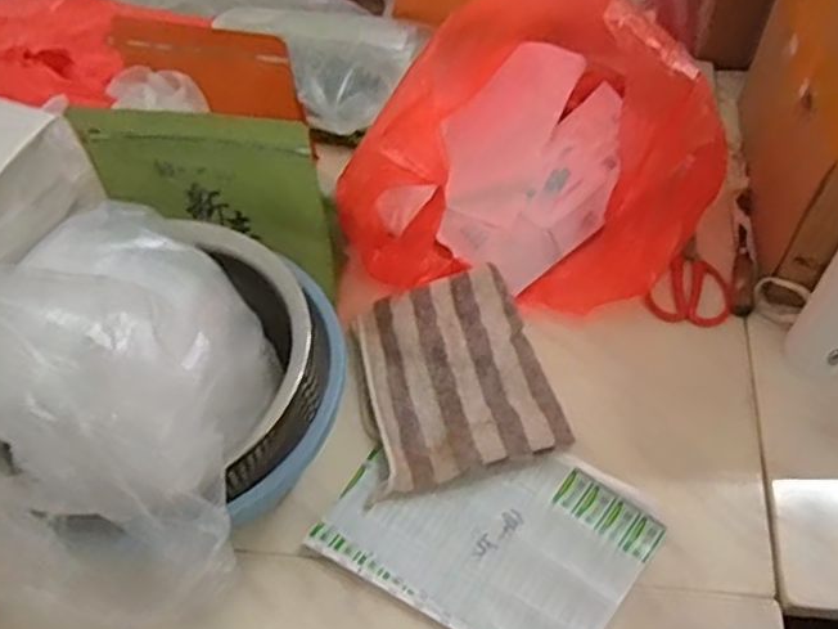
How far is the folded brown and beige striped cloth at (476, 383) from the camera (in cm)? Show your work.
Edges: (418, 288), (480, 478)
True span ≈ 20.4 cm
Span in pixels = sqrt((480 - 418)^2 + (478 - 288)^2) = 200 px
Focal length ≈ 740 px
Distance from the camera = focal length * true span / span in pixels = 740 * 20.4 / 200 = 75.5 cm
